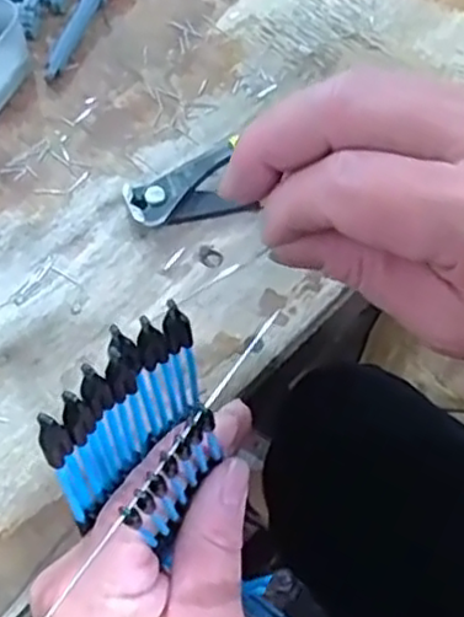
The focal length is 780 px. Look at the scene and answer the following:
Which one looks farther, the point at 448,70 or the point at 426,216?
the point at 448,70

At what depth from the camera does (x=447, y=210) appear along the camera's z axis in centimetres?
18.2

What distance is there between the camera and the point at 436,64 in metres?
0.441

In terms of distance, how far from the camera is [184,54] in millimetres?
447

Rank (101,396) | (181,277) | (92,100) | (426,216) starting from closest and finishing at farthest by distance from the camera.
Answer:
(426,216)
(101,396)
(181,277)
(92,100)

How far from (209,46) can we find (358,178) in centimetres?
29.1

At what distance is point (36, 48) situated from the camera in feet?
1.485

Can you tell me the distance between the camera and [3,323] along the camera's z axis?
359 millimetres

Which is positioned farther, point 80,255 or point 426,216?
point 80,255

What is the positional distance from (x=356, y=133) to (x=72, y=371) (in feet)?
0.652

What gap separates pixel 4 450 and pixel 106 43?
0.252 meters

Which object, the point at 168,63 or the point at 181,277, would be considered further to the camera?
the point at 168,63

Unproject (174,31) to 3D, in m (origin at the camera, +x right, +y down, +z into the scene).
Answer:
(-0.034, -0.164, 0.458)

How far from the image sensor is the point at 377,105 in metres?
0.189

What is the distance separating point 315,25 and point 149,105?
0.114 m

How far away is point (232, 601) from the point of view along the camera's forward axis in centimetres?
23.3

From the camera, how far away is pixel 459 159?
0.614 ft

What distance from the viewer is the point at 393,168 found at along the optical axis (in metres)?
0.187

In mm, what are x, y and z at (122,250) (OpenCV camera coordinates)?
(-54, -29, 380)

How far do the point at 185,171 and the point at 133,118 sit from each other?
59 mm

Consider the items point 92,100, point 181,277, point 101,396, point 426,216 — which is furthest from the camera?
point 92,100

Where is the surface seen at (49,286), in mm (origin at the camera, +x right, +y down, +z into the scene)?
(-87, -10, 371)

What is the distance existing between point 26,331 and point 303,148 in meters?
0.200
